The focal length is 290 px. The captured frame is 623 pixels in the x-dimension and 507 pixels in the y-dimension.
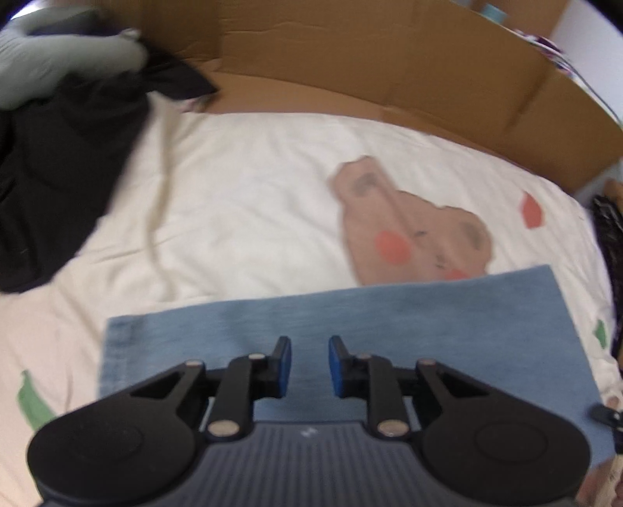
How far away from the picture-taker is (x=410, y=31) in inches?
11.02

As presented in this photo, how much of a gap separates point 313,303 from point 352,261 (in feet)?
0.260

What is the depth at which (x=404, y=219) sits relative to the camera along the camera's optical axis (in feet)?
0.916

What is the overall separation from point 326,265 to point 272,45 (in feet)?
1.249

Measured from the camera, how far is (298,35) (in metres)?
0.334

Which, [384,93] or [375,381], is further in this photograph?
[384,93]

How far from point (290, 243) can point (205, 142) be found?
167 mm

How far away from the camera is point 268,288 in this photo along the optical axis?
0.783 ft

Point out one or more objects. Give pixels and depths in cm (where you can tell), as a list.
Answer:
- grey-green garment (58, 66)
- cream bed sheet (241, 203): 26.8 cm

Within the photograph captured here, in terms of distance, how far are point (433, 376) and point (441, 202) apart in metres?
0.283

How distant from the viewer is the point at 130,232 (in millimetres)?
229

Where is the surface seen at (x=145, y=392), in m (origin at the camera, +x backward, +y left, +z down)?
(-0.069, 0.049, 0.038)

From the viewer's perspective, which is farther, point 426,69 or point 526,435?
point 426,69

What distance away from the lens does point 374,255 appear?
26.4 centimetres

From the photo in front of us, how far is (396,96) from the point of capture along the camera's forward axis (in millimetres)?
386

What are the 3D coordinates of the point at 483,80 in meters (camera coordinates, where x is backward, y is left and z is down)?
(-0.297, -0.259, -0.277)

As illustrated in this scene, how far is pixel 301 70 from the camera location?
392mm

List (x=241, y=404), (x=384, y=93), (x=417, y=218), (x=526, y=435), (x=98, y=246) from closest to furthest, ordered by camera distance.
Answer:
(x=526, y=435), (x=241, y=404), (x=98, y=246), (x=417, y=218), (x=384, y=93)
